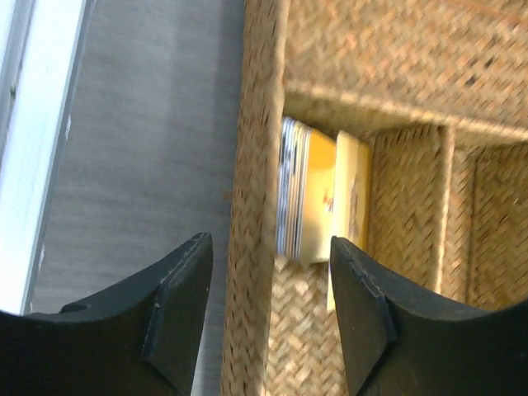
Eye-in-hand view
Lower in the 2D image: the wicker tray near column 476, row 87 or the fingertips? the fingertips
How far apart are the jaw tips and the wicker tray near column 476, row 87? about 7.7 inches
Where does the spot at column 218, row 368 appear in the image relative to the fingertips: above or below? below
